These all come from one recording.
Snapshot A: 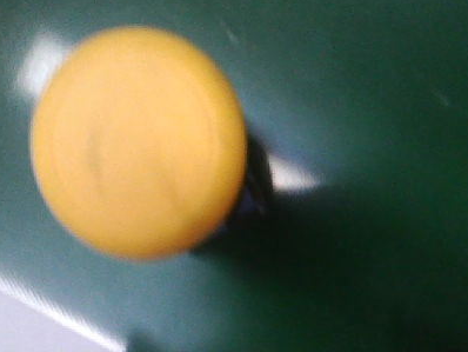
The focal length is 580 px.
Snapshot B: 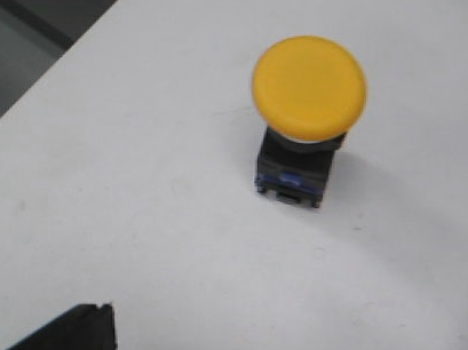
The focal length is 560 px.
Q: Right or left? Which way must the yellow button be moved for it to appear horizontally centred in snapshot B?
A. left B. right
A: A
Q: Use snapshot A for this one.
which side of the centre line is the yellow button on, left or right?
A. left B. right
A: A
